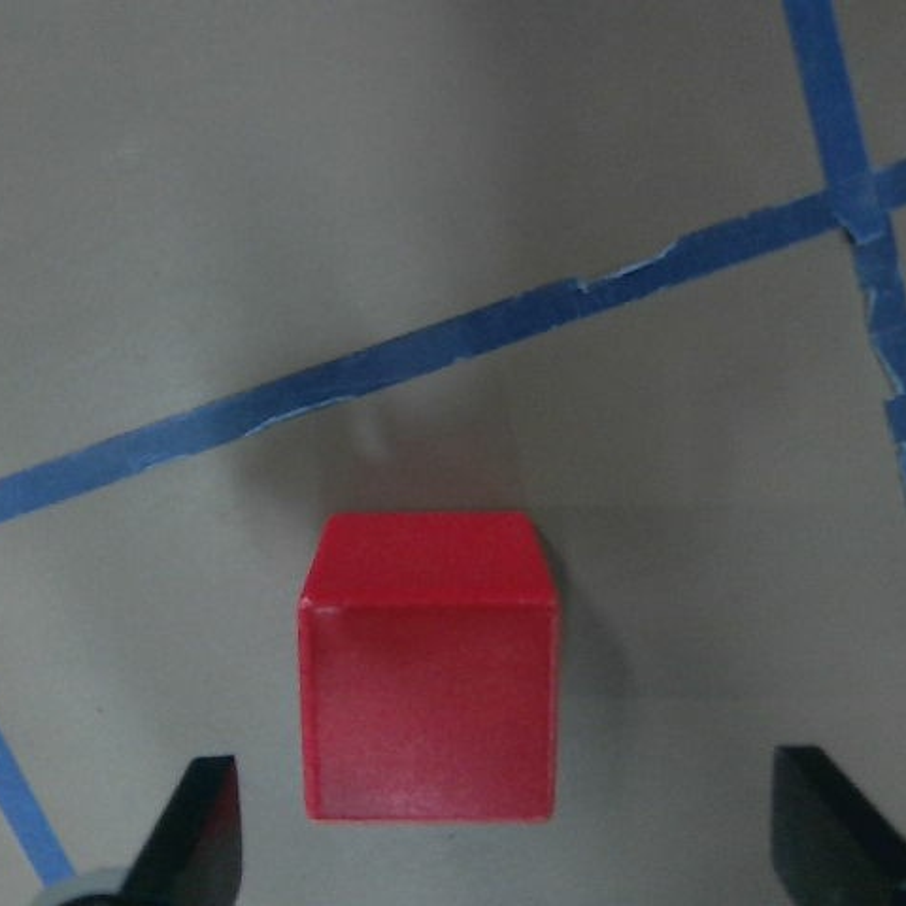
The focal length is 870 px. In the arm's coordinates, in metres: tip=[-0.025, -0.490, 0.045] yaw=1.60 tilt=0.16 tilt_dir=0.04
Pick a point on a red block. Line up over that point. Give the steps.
Red block: at (429, 608)
Spot straight below the gripper: (496, 746)
Offset right in the image ≈ -0.012 m
Offset up in the image ≈ 0.028 m
Image right, in the arm's axes = (cos(yaw), sin(yaw)) = (cos(1.60), sin(1.60)) = (-0.029, 1.000)
Image up, in the arm's axes = (-sin(yaw), cos(yaw)) = (-1.000, -0.029)
Move = offset right × image right + offset up × image up = -0.012 × (-0.029, 1.000) + 0.028 × (-1.000, -0.029) = (-0.028, -0.013) m
New position = tip + move = (-0.025, -0.490) + (-0.028, -0.013) = (-0.053, -0.503) m
Distance to move = √((-0.028)² + (-0.013)²) = 0.031 m
Lined up already (within 0.02 m)? 0.031 ≥ 0.02, so no
